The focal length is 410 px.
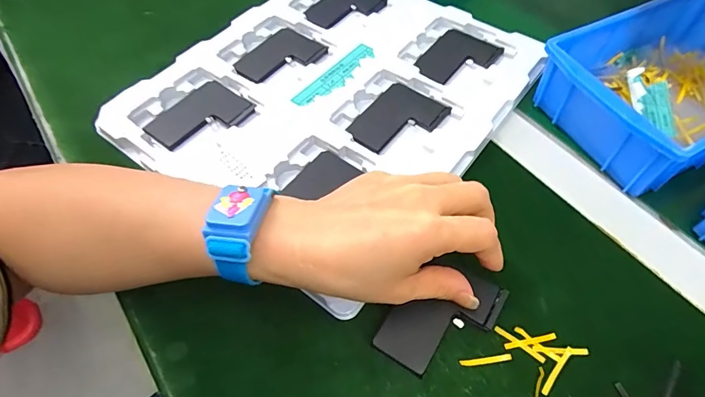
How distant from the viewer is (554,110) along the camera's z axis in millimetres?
349

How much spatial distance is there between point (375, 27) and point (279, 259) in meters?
0.30

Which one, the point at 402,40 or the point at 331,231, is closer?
the point at 331,231

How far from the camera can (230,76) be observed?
0.39 m

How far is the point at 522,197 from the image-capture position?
312 mm

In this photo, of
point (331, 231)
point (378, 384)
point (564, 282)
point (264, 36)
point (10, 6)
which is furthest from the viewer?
point (10, 6)

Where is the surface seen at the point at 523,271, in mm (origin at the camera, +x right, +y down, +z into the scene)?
(117, 50, 279)

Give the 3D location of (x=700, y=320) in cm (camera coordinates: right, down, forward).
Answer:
(22.7, 7.9, 26.1)

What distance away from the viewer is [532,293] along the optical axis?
0.27 metres

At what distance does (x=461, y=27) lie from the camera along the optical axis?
1.376ft

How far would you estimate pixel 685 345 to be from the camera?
0.827 ft

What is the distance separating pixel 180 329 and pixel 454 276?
176mm

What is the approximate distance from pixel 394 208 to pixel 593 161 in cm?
20.9

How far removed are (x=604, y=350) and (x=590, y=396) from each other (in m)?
0.03

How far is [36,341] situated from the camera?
3.412 feet

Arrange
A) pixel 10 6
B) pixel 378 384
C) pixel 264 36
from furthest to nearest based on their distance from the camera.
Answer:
pixel 10 6
pixel 264 36
pixel 378 384

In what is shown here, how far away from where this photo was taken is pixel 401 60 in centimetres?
39.3

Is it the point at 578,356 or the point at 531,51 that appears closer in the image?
the point at 578,356

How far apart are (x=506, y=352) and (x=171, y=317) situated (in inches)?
8.46

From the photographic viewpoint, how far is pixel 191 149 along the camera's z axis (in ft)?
1.13

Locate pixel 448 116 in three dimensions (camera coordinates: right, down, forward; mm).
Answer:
(84, -72, 358)

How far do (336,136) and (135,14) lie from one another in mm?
395

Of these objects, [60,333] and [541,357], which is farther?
[60,333]
